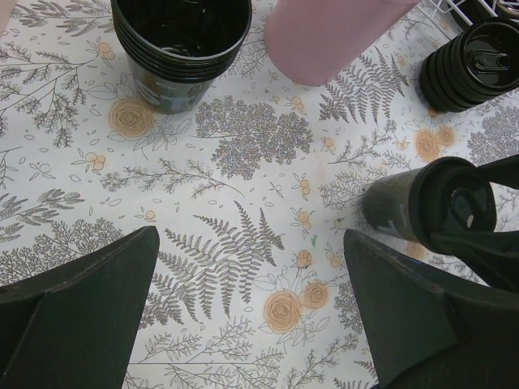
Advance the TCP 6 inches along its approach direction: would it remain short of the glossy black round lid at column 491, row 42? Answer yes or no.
yes
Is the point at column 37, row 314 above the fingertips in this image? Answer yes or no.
no
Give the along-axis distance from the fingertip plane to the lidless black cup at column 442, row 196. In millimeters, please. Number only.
89
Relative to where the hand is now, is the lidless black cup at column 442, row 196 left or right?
right
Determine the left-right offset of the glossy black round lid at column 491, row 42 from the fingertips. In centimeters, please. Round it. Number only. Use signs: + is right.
+29
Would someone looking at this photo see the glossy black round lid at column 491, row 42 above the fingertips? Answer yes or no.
yes
